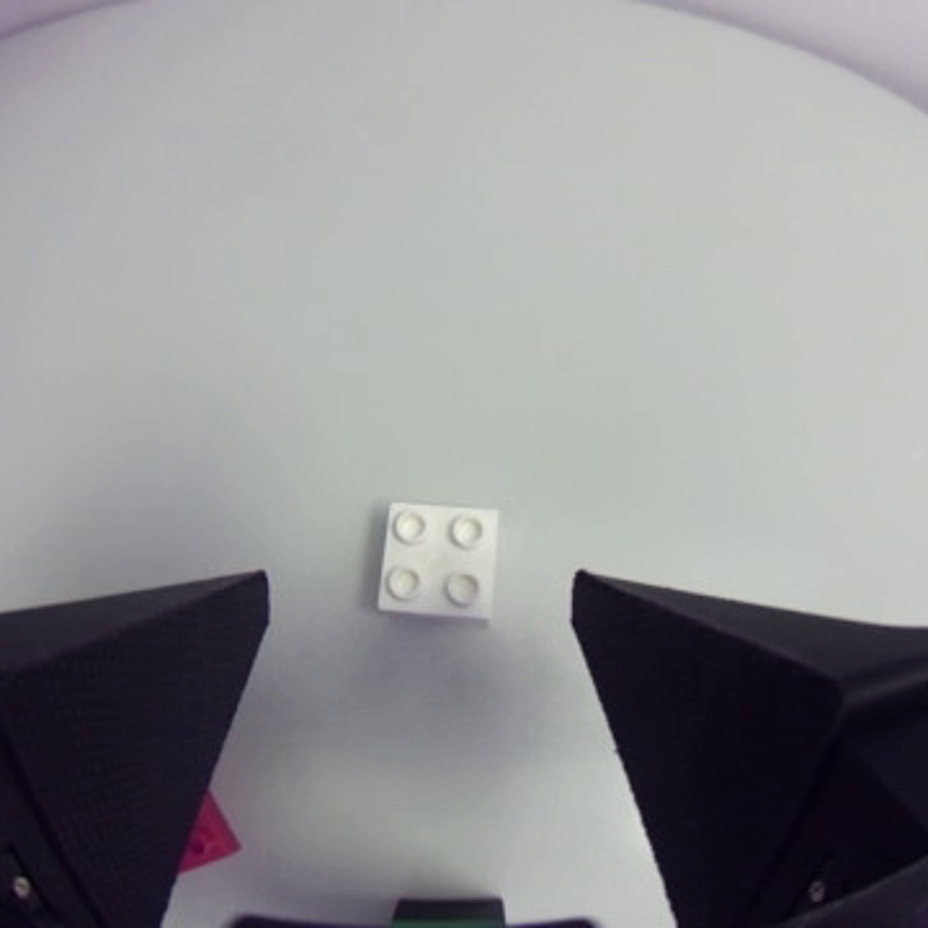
[request] Edge to edge, how wide is the single white brick? [cm]
[reply] 3.2
[request] i need the depth for the single white brick
[cm]
[reply] 16.2
